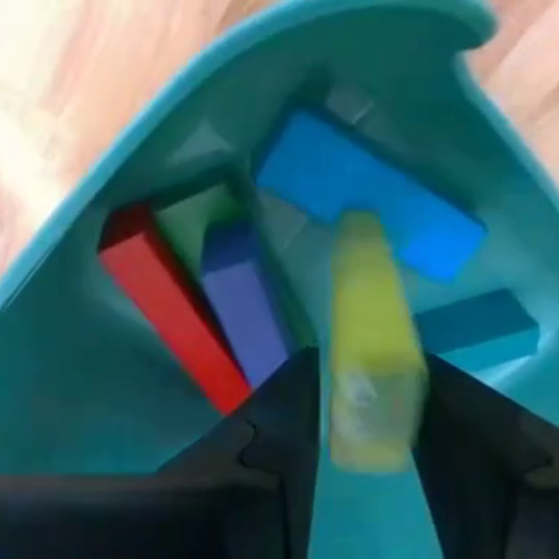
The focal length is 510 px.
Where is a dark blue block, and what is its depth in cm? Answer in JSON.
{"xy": [235, 281], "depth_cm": 13.6}
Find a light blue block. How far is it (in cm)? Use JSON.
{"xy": [322, 171], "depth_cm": 14.3}
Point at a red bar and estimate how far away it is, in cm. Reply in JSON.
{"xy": [135, 255], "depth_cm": 13.9}
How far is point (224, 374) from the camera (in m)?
0.168
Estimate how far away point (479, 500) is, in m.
0.067
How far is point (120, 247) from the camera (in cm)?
13.6
